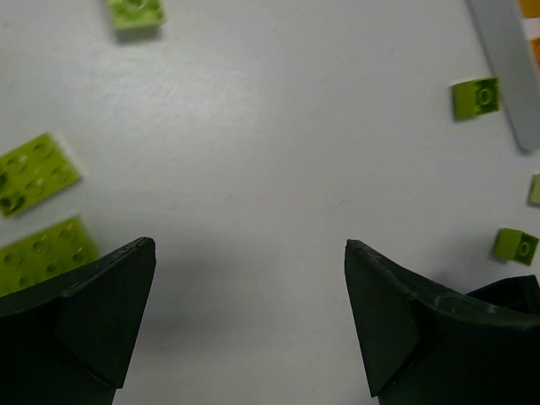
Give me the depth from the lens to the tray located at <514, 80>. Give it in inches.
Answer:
Around 13 inches
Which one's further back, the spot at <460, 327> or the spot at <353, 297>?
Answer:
The spot at <353, 297>
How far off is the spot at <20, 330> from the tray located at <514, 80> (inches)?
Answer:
Around 16 inches
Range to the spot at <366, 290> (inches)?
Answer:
Around 5 inches
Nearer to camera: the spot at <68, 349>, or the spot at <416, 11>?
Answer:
The spot at <68, 349>
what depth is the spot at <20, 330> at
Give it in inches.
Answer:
Around 3 inches
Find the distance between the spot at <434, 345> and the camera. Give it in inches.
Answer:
Around 3 inches
